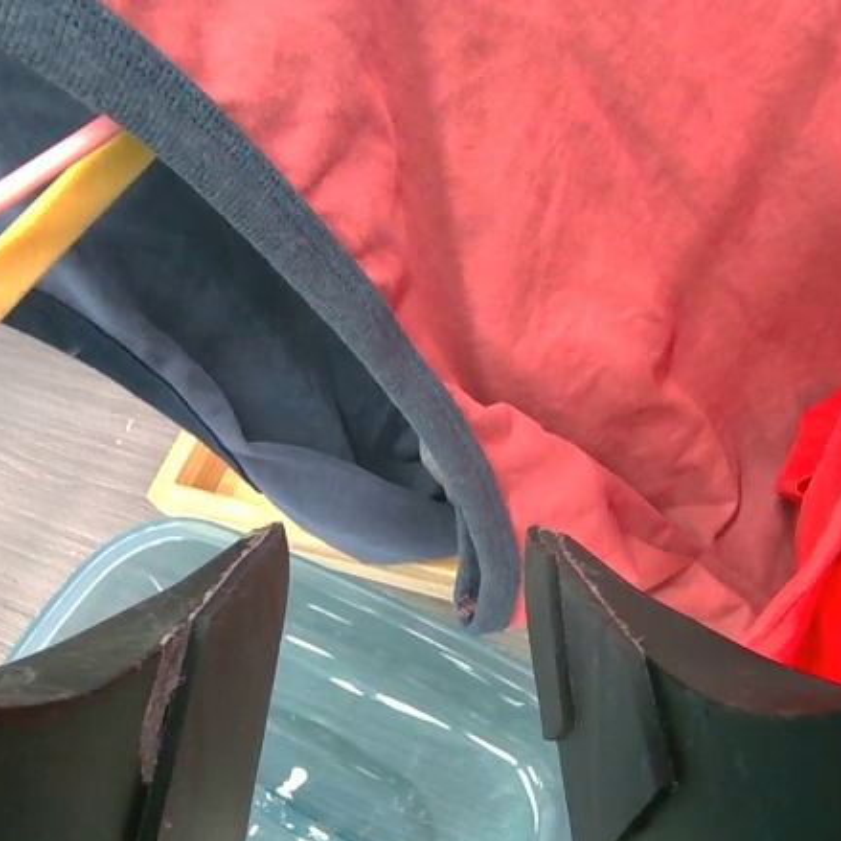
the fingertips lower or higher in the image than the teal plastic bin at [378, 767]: higher
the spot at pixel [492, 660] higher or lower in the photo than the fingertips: lower
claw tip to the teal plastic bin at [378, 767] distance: 340 mm
